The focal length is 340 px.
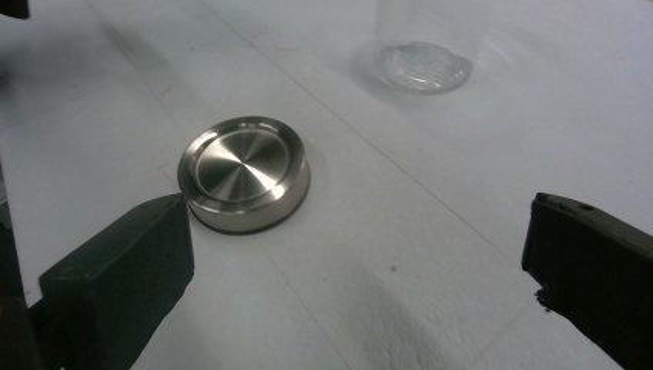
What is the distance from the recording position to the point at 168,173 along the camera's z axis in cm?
20.9

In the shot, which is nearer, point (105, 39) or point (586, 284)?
point (586, 284)

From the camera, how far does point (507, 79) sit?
0.809 ft

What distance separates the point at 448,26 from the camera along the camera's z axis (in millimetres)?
285

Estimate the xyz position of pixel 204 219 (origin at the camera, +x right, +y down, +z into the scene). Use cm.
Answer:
(-6.5, 1.9, 17.8)

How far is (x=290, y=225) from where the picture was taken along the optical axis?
0.183 meters

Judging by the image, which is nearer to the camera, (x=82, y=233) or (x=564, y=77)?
(x=82, y=233)

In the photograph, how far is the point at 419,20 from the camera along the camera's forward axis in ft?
0.947

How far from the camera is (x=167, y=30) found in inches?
12.32

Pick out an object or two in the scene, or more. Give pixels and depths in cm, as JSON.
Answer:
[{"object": "lid", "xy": [245, 173], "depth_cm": 18.3}, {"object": "jar", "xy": [427, 53], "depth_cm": 26.9}]

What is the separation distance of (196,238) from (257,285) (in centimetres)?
4.6

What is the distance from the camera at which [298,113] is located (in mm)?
236

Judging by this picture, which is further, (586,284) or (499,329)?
(499,329)

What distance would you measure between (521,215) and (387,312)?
0.299 ft

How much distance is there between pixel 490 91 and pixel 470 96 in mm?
16

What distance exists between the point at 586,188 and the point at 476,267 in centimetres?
8.5

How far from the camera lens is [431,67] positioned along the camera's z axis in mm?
259

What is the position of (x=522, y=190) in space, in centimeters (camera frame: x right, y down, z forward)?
(11.1, 0.3, 18.8)
